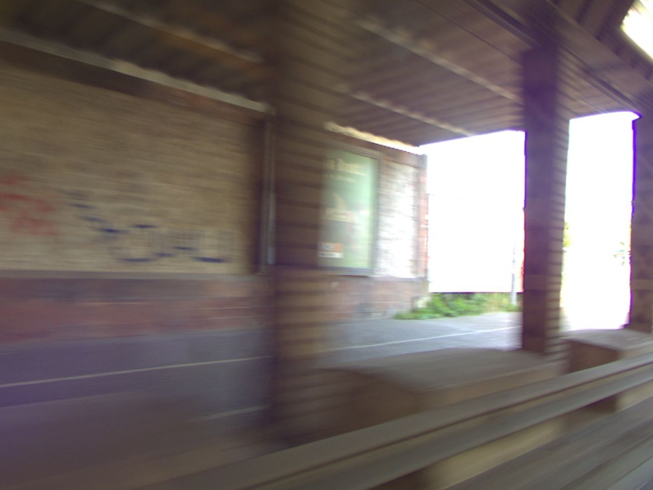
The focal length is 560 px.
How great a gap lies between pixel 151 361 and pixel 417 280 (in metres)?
9.41

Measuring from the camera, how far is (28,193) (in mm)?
7753

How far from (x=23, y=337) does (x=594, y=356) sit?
23.9 ft

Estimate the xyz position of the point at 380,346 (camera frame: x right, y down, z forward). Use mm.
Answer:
(858, 1597, 9193)

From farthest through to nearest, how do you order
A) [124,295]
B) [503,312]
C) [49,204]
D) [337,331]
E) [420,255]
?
[503,312] > [420,255] > [337,331] > [124,295] > [49,204]

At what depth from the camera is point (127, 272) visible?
28.9ft

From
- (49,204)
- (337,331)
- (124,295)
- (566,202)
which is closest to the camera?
(566,202)

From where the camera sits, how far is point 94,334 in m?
8.31

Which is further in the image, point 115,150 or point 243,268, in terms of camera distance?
point 243,268

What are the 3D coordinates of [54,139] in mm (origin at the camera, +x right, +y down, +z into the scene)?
(-4123, -1558, 8074)

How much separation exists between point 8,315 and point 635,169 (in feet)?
29.5

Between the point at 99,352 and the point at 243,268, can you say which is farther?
the point at 243,268

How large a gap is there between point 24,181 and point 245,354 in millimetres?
4066

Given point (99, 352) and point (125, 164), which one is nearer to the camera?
point (99, 352)

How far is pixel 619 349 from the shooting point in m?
6.09

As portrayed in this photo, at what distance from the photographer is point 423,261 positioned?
15393mm

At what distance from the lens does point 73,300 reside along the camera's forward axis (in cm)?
811

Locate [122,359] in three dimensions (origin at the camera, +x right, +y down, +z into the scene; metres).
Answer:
(-2.58, 1.40, 6.75)

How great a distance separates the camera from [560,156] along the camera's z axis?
223 inches

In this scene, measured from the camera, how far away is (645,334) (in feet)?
23.3

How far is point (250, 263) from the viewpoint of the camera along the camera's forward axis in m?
10.9

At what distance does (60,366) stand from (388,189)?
32.0 feet

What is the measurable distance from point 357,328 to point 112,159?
18.7ft
